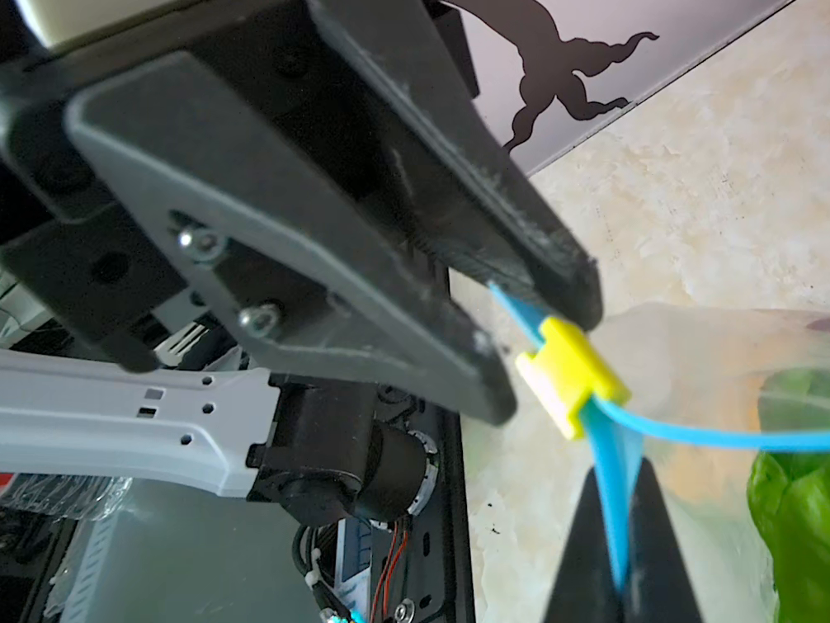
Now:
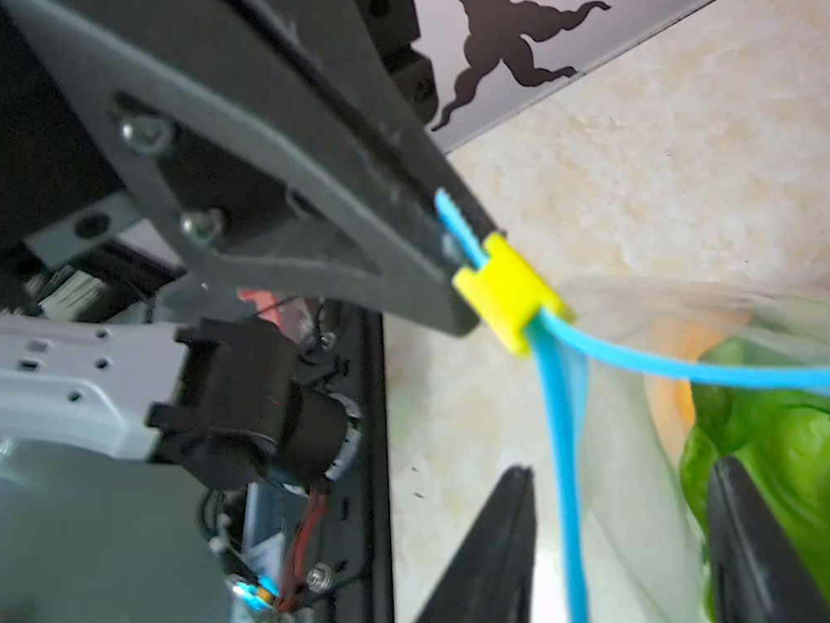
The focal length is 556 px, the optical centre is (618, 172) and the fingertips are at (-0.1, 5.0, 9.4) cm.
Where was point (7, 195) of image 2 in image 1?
[136, 276]
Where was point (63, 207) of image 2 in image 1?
[175, 286]
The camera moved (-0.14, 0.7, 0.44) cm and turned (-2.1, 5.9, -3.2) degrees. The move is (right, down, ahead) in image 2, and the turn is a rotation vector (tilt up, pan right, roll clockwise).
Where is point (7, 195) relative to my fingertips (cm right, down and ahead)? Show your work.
Same point in image 1: (136, 276)
Lens distortion: small, but non-square pixels can throw off triangulation
Depth by eye ≈ 9.7 cm
Right of the camera = (x - centre x) · depth / focal length = (7 - 618) · 9.7 / 556 = -10.7 cm
Down from the camera = (y - centre y) · depth / focal length = (195 - 172) · 9.7 / 556 = 0.4 cm
From the fingertips = (right, down, depth) - fingertips = (-10.7, 0.4, 9.7) - (-0.1, 5.0, 9.4) = (-10.6, -4.6, 0.3) cm
Between the fingers? no
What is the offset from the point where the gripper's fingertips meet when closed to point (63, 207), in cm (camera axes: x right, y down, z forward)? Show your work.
Same point in image 1: (175, 286)
Lens distortion: small, but non-square pixels can throw off triangulation
Depth by eye ≈ 10.5 cm
Right of the camera = (x - centre x) · depth / focal length = (63 - 618) · 10.5 / 556 = -10.5 cm
Down from the camera = (y - centre y) · depth / focal length = (207 - 172) · 10.5 / 556 = 0.7 cm
From the fingertips = (right, down, depth) - fingertips = (-10.5, 0.7, 10.5) - (-0.1, 5.0, 9.4) = (-10.4, -4.3, 1.1) cm
Between the fingers? no
